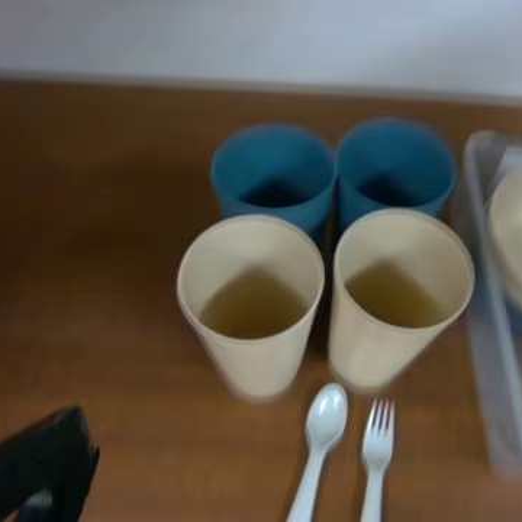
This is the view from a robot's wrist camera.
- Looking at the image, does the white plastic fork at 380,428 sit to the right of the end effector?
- yes
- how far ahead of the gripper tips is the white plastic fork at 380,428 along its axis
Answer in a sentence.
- In the pointing direction, the distance still to close between the jaws and the white plastic fork at 380,428 is 23.5 centimeters.
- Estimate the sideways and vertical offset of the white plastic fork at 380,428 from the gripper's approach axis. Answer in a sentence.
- The in-plane displacement from the gripper axis to the white plastic fork at 380,428 amounts to 5.1 centimeters right and 24.0 centimeters down.
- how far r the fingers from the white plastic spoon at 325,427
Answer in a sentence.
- The distance separating the white plastic spoon at 325,427 from the fingertips is 32.9 centimeters.
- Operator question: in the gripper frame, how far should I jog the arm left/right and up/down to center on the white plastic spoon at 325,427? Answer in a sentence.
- The sideways and vertical offset from the gripper's axis to the white plastic spoon at 325,427 is 0.3 centimeters right and 23.4 centimeters down.
